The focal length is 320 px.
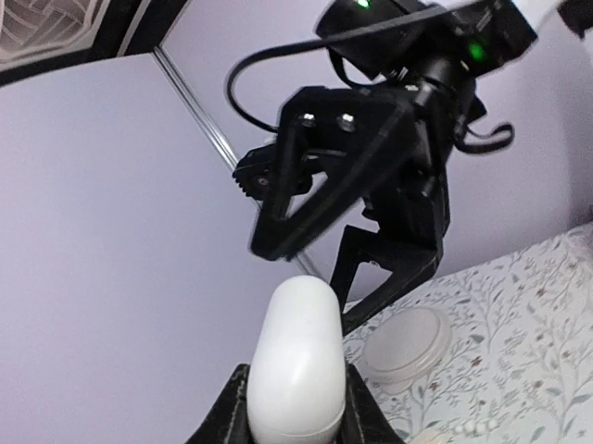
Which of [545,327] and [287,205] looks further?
[545,327]

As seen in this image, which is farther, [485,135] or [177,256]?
[177,256]

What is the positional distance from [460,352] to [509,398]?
0.133 m

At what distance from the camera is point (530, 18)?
0.155m

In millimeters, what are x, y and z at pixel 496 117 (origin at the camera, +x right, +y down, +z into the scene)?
(381, -189, 493)

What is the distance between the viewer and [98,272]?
0.527m

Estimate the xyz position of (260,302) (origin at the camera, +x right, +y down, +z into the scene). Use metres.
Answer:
(-0.082, 0.211, 0.762)

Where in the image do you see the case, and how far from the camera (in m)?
[295,356], 0.069 m

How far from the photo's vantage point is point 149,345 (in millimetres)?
544

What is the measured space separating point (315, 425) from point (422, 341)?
1.626 feet

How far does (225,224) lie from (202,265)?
0.430ft

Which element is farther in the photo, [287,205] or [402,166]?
[402,166]

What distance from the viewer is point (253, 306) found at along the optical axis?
74.3 centimetres

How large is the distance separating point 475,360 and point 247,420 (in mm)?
463

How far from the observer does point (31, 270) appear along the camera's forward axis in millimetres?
435

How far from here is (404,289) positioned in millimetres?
175

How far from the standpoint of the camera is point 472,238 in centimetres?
62.6

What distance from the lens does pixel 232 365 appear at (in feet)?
2.111
